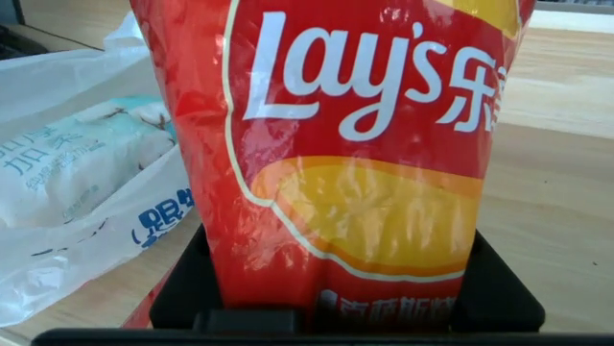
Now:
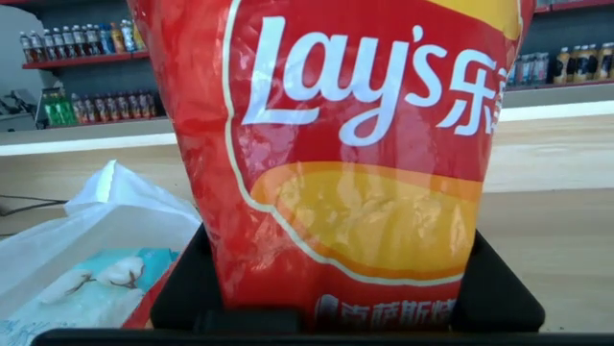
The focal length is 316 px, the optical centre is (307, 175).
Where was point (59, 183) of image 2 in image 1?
[103, 33]
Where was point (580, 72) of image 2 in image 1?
out of view
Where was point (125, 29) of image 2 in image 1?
out of view
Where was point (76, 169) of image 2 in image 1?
[119, 20]
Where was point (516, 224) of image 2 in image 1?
[559, 160]
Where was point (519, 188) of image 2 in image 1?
[577, 128]
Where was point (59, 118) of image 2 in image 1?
out of view
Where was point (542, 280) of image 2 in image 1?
[567, 213]
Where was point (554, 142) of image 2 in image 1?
out of view
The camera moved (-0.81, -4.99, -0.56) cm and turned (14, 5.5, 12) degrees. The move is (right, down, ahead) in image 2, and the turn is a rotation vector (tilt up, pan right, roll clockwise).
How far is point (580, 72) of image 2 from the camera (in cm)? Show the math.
Same point in image 1: out of view, so can't triangulate
Estimated depth ≈ 143.6 cm
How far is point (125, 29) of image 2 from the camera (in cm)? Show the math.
Same point in image 1: out of view, so can't triangulate
Estimated depth ≈ 161.0 cm
